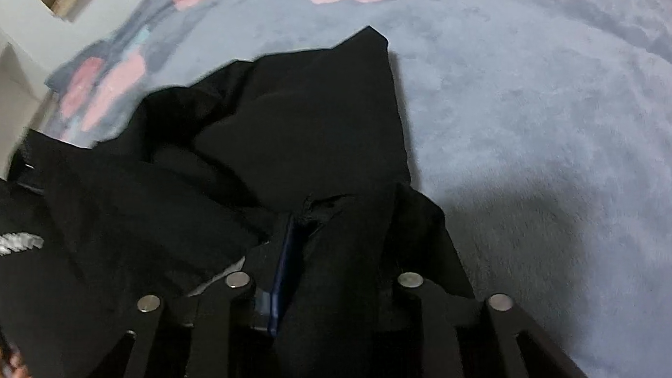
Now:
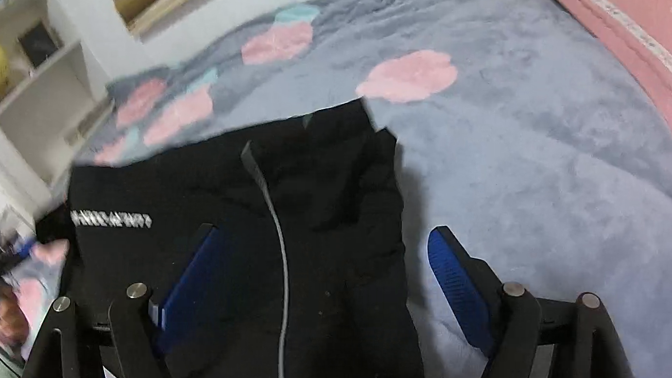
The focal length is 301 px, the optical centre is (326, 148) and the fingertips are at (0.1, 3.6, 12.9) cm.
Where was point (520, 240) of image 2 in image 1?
[615, 174]
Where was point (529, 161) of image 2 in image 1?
[582, 56]
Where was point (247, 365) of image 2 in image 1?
out of view
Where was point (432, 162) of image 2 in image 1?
[445, 68]
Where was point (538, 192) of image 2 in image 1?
[611, 100]
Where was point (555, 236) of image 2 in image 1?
[651, 163]
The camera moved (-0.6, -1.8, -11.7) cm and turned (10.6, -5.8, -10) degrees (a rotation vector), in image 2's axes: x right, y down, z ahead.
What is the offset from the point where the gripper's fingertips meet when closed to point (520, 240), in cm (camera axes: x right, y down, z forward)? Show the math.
In image 1: (615, 174)
Lens distortion: too large to triangulate
Depth ≈ 20.0 cm
Right of the camera ≈ 15.9 cm
Down from the camera ≈ 7.6 cm
From the fingertips = (right, down, depth) − fingertips = (15.9, 7.6, 20.0) − (0.1, 3.6, 12.9) = (15.8, 4.0, 7.1) cm
Would closing now pinch that exact spot? no
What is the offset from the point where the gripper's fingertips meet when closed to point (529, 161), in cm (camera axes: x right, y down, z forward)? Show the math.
In image 1: (582, 56)
Lens distortion: too large to triangulate
Depth ≈ 24.7 cm
Right of the camera ≈ 20.0 cm
Down from the camera ≈ 1.3 cm
From the fingertips = (right, down, depth) − fingertips = (20.0, 1.3, 24.7) − (0.1, 3.6, 12.9) = (19.9, -2.3, 11.8) cm
Would closing now pinch that exact spot? no
